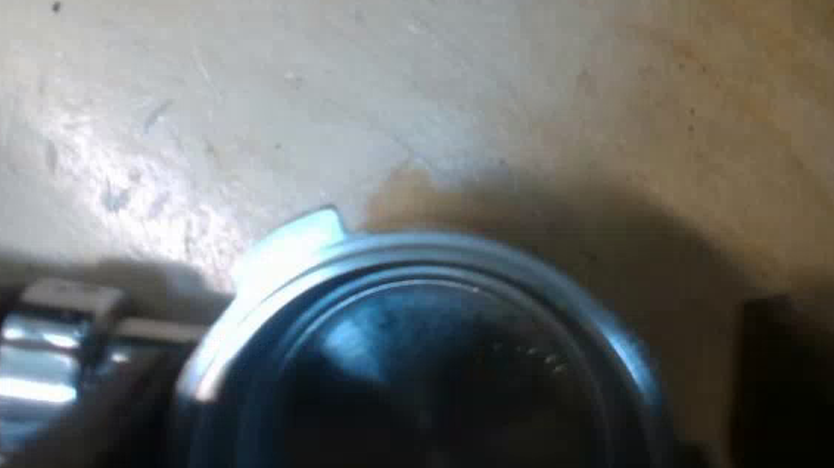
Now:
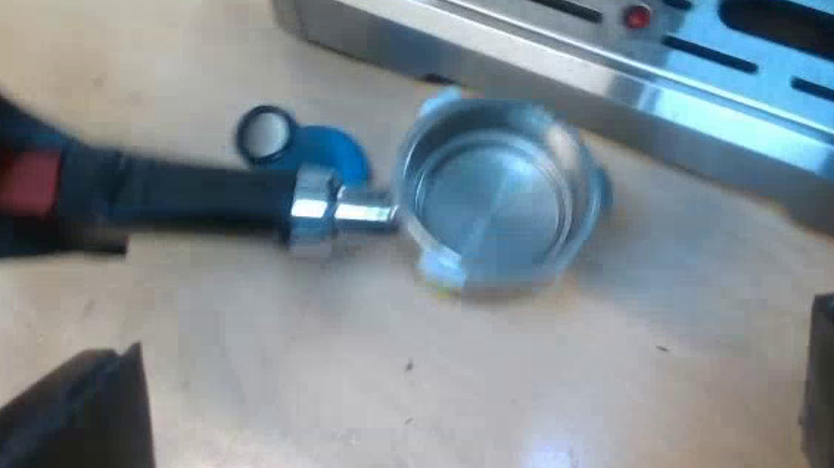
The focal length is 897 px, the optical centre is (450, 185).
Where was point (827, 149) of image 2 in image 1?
out of view
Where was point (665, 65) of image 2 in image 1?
out of view
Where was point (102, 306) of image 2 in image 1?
out of view
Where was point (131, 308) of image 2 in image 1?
out of view
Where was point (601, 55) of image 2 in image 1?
out of view
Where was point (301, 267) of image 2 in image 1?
out of view
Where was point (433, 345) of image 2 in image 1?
out of view
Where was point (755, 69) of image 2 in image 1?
out of view
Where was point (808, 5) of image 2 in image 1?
out of view
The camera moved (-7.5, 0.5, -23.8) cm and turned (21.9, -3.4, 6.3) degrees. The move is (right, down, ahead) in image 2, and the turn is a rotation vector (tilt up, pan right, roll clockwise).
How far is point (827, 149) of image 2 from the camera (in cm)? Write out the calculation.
Same point in image 1: out of view, so can't triangulate
Depth ≈ 31.6 cm
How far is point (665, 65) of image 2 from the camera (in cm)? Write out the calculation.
Same point in image 1: out of view, so can't triangulate
Depth ≈ 33.2 cm
